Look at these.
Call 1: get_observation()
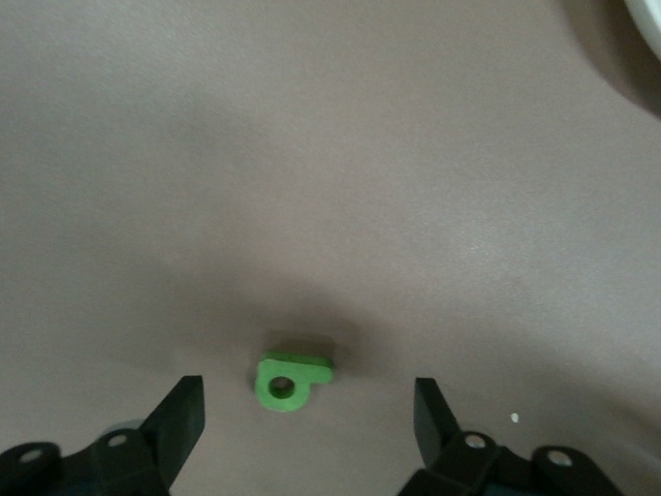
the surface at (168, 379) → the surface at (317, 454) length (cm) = 7.5
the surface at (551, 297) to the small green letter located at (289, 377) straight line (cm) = 12.0
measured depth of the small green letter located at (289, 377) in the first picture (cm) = 16.9
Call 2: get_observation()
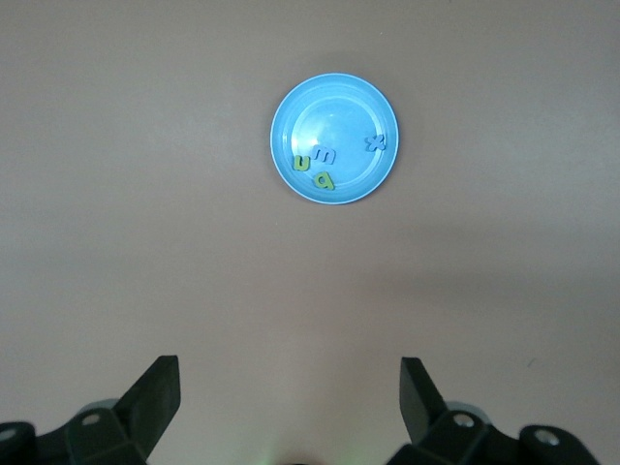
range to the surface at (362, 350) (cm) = 66.0
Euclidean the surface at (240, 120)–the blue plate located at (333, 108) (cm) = 15.3
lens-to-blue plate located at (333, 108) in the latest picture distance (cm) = 59.3
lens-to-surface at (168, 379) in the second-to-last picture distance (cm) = 17.3
